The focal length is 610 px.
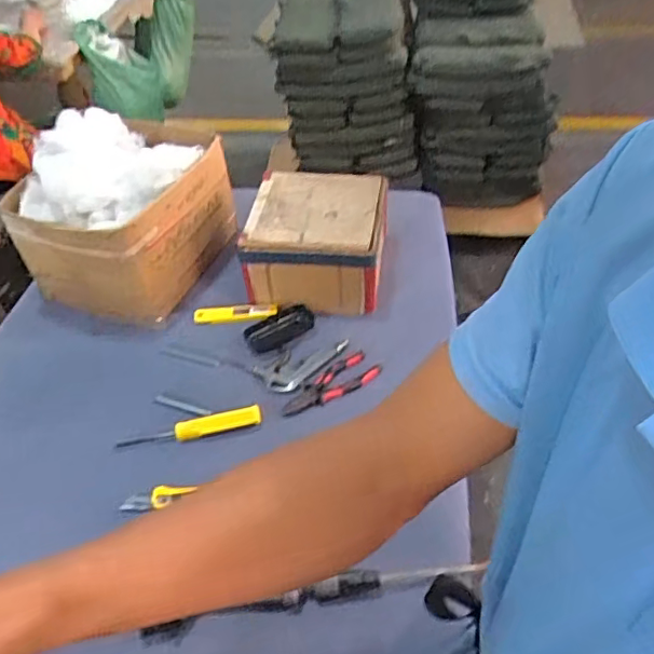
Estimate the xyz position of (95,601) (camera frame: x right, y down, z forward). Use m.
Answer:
(-0.106, 0.126, 0.278)

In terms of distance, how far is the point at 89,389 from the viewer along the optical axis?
88.2 centimetres

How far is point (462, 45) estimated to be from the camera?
193.5 cm

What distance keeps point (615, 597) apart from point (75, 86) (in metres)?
2.622

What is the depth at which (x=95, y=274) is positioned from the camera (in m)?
0.935

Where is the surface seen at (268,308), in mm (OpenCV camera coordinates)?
(-96, -31, 986)

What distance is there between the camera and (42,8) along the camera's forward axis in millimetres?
2412

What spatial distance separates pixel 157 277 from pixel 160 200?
0.138 m

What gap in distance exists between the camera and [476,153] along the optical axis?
206.1 cm

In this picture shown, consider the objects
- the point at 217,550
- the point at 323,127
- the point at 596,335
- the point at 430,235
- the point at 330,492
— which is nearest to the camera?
the point at 596,335

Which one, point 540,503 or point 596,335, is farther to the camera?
point 540,503

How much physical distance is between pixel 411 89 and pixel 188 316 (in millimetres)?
1296

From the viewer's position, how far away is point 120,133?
107.7cm

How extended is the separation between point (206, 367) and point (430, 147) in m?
1.457

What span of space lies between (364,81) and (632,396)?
190.0 centimetres

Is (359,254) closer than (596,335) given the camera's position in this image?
No

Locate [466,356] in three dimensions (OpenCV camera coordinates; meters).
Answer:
(0.082, 0.017, 0.356)

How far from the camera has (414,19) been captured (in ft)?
6.964

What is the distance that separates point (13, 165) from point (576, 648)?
7.112 feet

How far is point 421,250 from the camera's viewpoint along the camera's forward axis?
1052mm

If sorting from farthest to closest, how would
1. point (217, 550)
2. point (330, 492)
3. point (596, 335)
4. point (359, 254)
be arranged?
1. point (359, 254)
2. point (330, 492)
3. point (217, 550)
4. point (596, 335)

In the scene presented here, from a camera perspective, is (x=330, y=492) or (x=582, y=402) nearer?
(x=582, y=402)

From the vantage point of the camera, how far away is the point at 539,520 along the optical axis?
337 millimetres
